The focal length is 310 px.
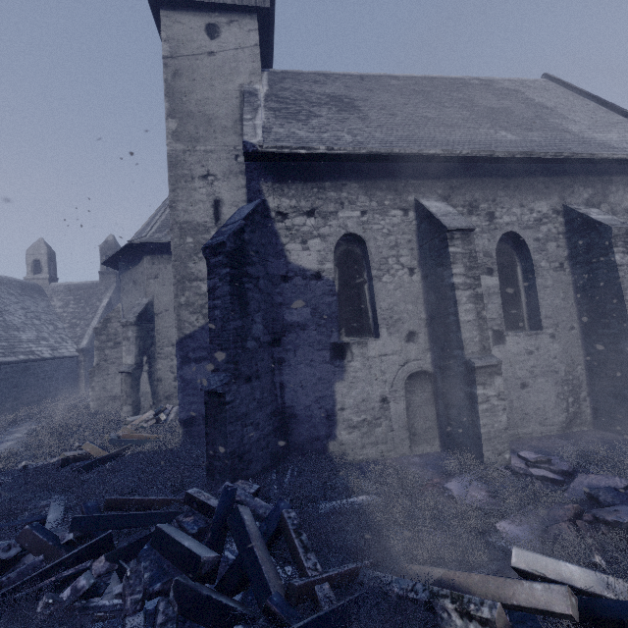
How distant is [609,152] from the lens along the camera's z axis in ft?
28.5

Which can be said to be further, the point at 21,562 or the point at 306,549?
the point at 21,562

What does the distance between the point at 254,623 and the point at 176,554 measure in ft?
4.84

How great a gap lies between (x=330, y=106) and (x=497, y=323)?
8.13 meters

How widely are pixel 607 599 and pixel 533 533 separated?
133cm

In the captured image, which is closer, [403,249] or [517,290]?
[403,249]

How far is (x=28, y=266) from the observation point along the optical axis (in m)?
26.8

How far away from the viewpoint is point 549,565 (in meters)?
3.19

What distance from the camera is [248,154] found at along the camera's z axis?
22.7 ft

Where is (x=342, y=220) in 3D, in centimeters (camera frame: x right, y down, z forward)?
(71, -228, 765)

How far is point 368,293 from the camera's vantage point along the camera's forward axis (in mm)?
7938

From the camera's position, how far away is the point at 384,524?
4.30 m

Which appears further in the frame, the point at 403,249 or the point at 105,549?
the point at 403,249

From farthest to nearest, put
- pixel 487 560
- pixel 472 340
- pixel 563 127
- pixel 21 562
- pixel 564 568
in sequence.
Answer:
pixel 563 127, pixel 472 340, pixel 21 562, pixel 487 560, pixel 564 568

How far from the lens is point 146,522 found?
16.1 feet

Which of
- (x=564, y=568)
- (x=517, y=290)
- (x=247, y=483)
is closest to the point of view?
(x=564, y=568)

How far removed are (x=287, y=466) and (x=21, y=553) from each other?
4.34 metres

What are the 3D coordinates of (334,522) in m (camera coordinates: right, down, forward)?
(0.30, 3.07, 4.63)

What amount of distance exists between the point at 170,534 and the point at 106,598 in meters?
0.83

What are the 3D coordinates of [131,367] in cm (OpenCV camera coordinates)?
(-686, 201, 1183)

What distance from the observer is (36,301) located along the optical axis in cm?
2339

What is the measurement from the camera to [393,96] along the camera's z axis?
1095 cm

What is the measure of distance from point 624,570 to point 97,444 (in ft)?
36.4
